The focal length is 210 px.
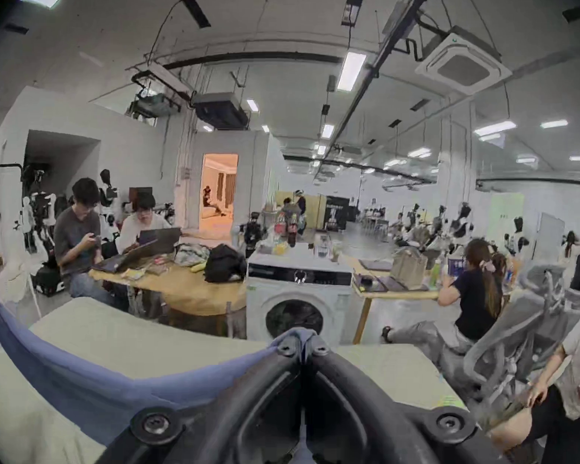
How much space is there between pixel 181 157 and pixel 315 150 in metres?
4.997

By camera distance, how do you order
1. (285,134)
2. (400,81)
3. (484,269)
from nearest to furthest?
1. (484,269)
2. (400,81)
3. (285,134)

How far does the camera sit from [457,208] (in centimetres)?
485.8

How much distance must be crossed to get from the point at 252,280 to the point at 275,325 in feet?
1.080

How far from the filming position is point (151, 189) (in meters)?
4.905

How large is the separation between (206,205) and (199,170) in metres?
1.085

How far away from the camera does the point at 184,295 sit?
0.908 m

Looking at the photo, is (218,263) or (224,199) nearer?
(218,263)

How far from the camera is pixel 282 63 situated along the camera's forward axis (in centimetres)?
484.3

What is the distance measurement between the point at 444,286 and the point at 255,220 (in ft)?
6.567

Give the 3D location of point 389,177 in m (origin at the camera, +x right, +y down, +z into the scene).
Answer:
(3.848, -2.184, 7.462)

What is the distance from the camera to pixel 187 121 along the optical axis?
5.136m

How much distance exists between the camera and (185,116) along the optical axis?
16.421 feet

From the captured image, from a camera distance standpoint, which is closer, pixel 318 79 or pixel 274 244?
pixel 274 244

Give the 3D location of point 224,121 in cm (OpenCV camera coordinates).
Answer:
(-177.4, -296.9, 503.7)

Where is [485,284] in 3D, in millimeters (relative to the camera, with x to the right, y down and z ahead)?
(1077, 267, 798)

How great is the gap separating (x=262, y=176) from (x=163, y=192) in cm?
291.4

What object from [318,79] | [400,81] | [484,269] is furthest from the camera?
[318,79]

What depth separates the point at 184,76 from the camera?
4366mm

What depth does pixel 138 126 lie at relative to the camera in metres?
4.129

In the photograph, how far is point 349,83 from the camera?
306.5 cm

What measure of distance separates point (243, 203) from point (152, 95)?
395.7 cm

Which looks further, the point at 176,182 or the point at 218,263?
the point at 176,182
